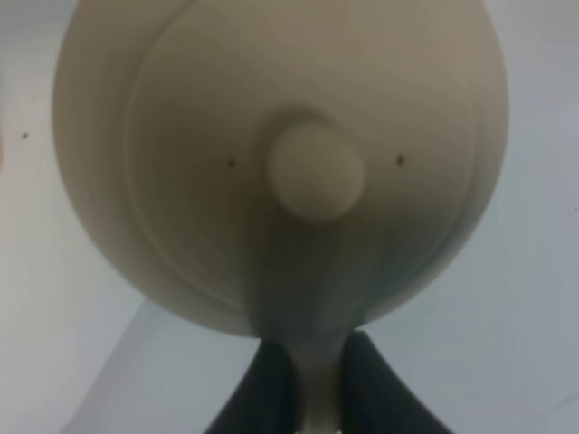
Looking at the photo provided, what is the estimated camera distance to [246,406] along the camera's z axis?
88 millimetres

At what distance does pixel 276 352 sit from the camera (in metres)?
0.106

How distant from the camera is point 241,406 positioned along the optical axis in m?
0.088

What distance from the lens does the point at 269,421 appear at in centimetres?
8.3
